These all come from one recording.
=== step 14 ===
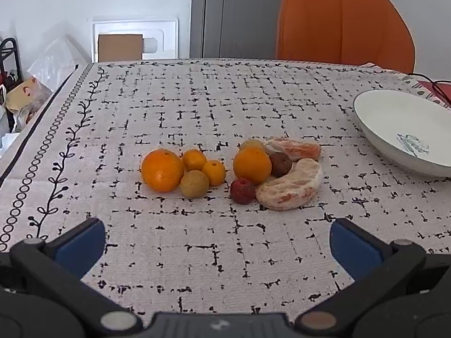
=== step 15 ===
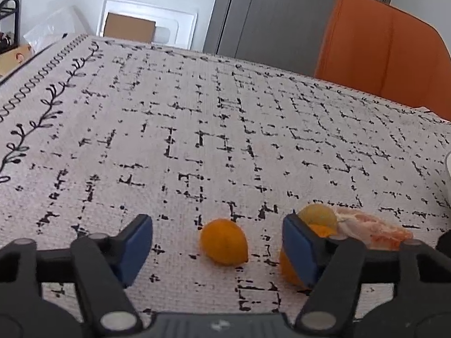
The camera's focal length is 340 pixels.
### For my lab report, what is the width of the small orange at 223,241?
2.6cm

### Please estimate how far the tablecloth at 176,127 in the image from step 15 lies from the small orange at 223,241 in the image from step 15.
12.8cm

